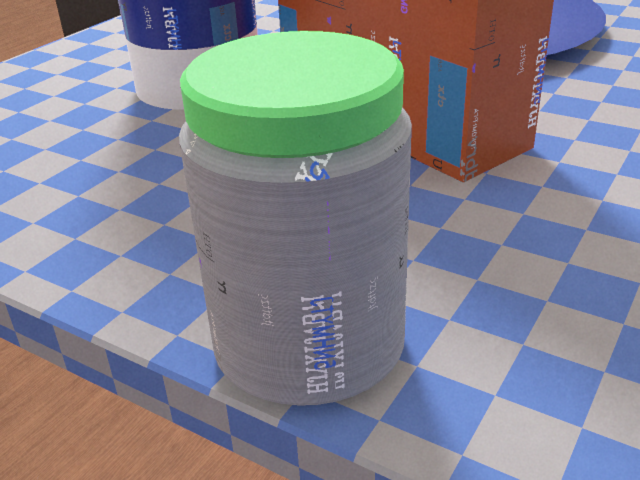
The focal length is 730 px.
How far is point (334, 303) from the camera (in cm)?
22.7
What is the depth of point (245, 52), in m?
0.231
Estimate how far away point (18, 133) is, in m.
0.458
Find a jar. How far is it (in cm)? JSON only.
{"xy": [300, 210], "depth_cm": 20.6}
